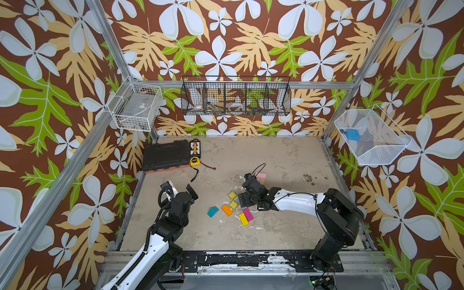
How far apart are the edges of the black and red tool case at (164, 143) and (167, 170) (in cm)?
19.8
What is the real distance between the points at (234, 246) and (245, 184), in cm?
30.6
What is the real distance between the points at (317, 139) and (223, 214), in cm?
82.6
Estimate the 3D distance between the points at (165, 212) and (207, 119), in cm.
69.5
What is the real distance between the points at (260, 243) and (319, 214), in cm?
43.0
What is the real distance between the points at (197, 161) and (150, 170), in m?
0.273
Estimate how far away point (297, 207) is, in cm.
55.8
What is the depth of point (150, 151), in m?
1.081
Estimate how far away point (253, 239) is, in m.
0.819
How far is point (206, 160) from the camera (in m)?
1.101
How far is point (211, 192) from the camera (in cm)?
97.5
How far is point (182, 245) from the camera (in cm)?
80.2
